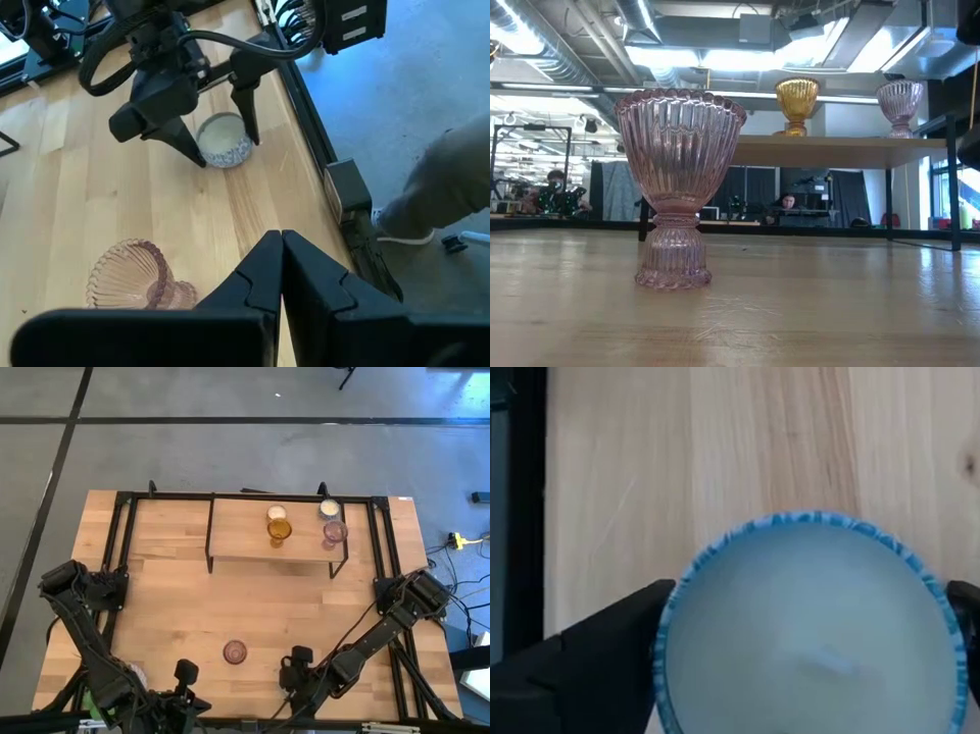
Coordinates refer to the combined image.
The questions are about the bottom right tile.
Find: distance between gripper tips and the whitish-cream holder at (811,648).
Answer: 18 millimetres, roughly.
